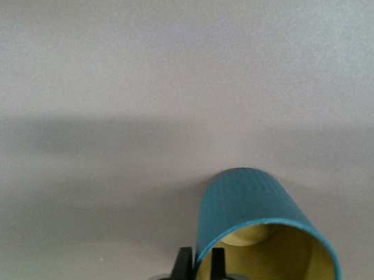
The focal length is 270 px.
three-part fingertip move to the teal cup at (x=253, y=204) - right: 30 millimetres, up: 38 millimetres and back: 7 millimetres
